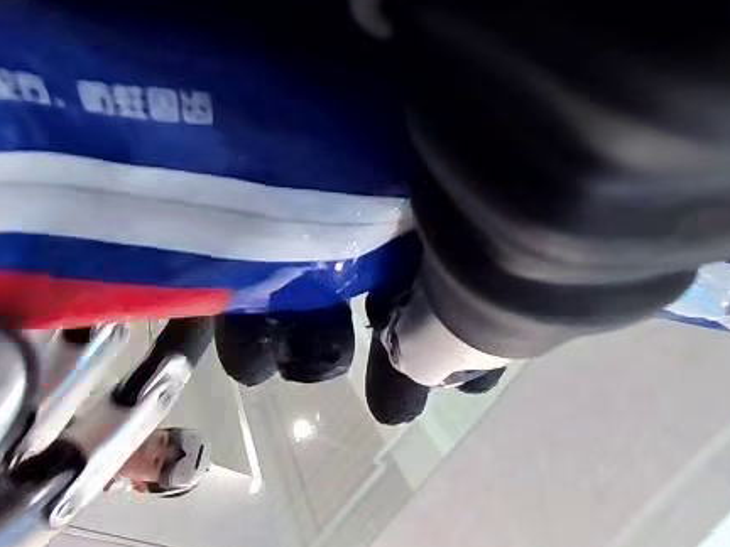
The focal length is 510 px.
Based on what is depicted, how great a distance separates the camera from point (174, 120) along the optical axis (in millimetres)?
70

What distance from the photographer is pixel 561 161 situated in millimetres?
61

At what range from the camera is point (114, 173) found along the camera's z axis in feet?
0.226

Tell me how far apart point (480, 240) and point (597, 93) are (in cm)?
2.5

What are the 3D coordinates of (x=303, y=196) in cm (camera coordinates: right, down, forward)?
(-0.9, -1.2, 7.9)

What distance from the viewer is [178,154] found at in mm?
71

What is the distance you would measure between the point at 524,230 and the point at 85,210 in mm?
58

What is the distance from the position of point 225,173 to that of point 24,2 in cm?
2.7

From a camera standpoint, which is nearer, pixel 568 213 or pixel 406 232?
pixel 568 213

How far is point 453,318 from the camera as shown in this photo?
0.090m

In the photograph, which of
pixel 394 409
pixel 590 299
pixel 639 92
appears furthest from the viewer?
pixel 394 409

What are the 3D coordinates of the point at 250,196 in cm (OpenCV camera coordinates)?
(-1.7, -1.1, 7.7)

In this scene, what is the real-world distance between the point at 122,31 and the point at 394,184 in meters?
0.041

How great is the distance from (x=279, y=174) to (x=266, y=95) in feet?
0.035

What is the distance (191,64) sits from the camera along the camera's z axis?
0.070 metres

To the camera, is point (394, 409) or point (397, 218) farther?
point (394, 409)

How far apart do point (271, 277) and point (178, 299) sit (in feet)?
0.049

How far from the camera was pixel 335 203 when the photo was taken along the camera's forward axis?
0.082 m

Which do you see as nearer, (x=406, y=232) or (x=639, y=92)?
(x=639, y=92)

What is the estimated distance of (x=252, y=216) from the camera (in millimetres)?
80

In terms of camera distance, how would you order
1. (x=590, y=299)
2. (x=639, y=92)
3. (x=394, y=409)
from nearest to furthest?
(x=639, y=92)
(x=590, y=299)
(x=394, y=409)

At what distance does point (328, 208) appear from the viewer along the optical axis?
3.23 inches

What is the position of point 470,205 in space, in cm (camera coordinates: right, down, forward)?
(1.4, -0.9, 7.0)
